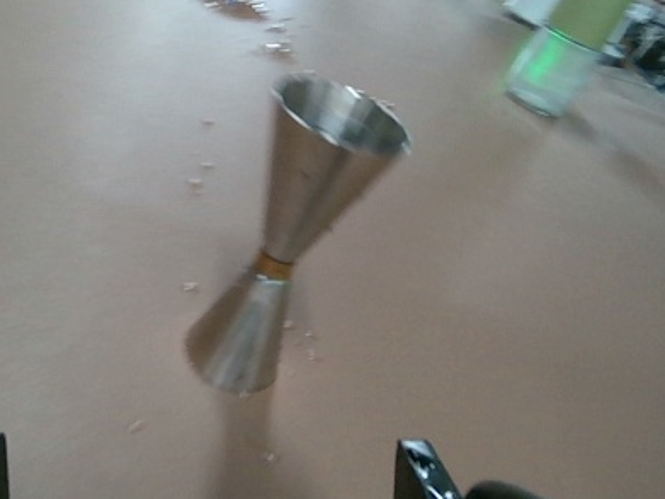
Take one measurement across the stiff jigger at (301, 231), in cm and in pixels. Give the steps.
Physical size ≈ 12.7 cm
Edges: (245, 393), (351, 89)
Size in the image = sqrt((351 - 245)^2 + (393 - 89)^2) = 322 px
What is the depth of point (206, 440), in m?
0.24
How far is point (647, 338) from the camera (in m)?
0.41
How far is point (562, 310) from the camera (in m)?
0.40
